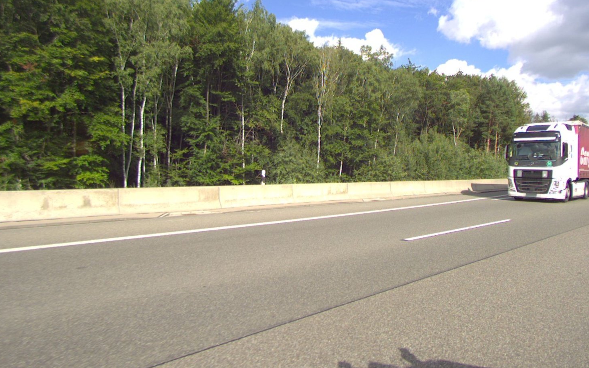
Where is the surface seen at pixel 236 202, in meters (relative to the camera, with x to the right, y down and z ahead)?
(-2.13, 0.66, 14.64)

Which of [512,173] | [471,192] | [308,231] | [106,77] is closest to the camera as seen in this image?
[308,231]

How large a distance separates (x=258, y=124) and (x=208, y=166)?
1071 cm

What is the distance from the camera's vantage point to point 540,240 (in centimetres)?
860

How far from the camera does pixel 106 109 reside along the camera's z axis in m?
30.6

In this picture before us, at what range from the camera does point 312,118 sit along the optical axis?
5223 cm

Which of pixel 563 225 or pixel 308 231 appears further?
pixel 563 225

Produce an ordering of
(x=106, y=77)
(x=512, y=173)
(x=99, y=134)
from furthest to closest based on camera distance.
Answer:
(x=106, y=77) → (x=99, y=134) → (x=512, y=173)

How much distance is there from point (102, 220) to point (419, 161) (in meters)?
53.1

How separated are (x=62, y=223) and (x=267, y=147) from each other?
35.0 meters

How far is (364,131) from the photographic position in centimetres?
4896

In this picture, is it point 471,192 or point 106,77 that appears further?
point 106,77

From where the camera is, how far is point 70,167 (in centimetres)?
2953

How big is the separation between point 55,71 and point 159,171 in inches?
461

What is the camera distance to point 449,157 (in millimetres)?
60863

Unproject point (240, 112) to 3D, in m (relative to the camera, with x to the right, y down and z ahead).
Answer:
(-5.24, -6.75, 38.47)

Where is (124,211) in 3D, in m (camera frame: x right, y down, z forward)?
(-5.12, 0.80, 11.93)

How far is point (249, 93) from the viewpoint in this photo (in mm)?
42959

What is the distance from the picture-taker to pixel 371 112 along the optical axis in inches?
1932

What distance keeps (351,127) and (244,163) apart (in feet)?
52.9

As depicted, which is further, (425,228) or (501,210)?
(501,210)

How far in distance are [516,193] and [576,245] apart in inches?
547

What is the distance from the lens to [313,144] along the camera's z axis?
153ft
